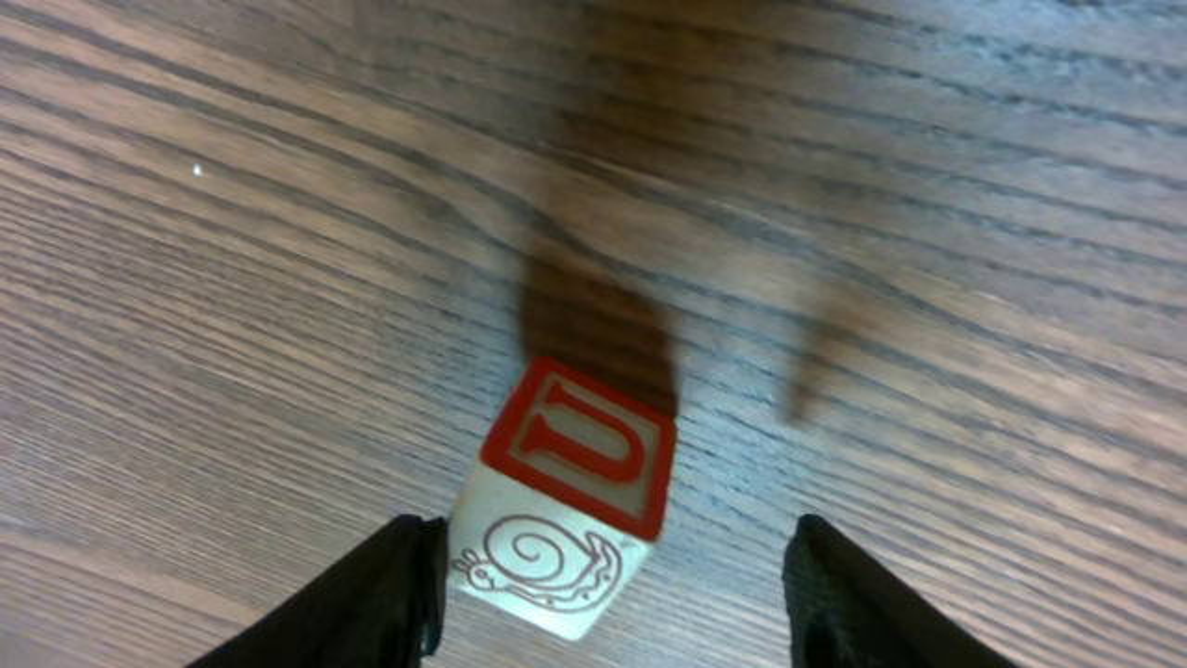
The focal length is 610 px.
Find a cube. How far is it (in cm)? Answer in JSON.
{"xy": [562, 500], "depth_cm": 9.1}
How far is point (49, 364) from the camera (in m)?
0.144
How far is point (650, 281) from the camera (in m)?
0.100
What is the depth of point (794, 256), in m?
0.093
